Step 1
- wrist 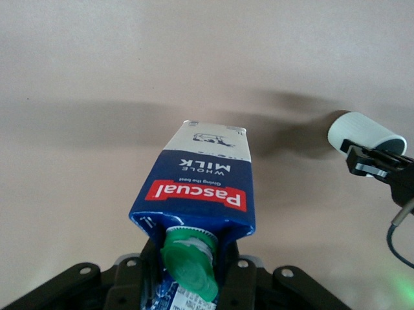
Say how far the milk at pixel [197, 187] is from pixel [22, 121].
Close to 452 mm.

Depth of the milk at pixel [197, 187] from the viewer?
The camera is 150 mm from the milk at pixel [197, 187].

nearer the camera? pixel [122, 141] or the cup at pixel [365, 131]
The cup at pixel [365, 131], I think.

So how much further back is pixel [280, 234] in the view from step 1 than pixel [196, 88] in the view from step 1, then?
Pixel [280, 234] in the view from step 1 is 154 mm farther back.

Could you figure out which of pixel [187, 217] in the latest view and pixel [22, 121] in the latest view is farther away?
Pixel [22, 121] in the latest view, by depth.

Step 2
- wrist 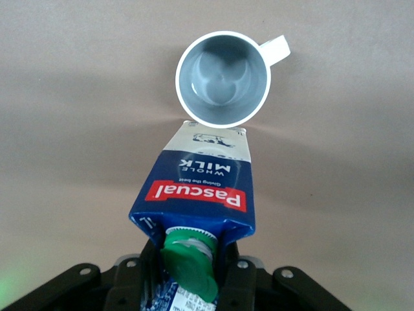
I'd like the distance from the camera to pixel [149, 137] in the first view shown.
Depth: 476 mm.

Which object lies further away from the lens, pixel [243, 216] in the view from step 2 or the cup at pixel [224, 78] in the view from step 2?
The cup at pixel [224, 78] in the view from step 2 lies farther out.

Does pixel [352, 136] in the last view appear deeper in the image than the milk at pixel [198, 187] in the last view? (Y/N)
Y

